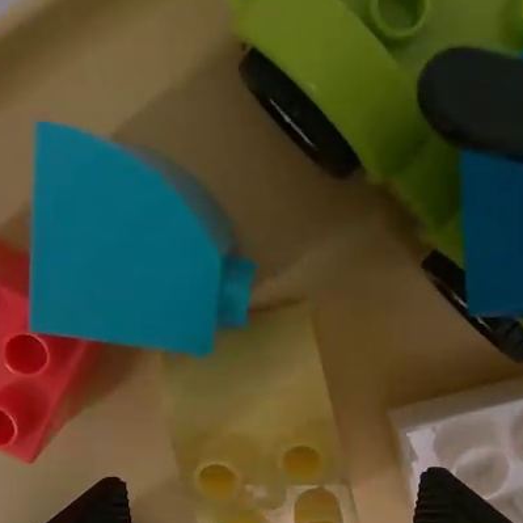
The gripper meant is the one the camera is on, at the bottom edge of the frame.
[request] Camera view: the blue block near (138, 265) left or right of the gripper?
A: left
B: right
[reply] A: left
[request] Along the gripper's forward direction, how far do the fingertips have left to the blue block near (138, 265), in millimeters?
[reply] 6 millimetres
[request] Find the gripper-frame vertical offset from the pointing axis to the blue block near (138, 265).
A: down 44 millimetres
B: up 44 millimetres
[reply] B: up 44 millimetres
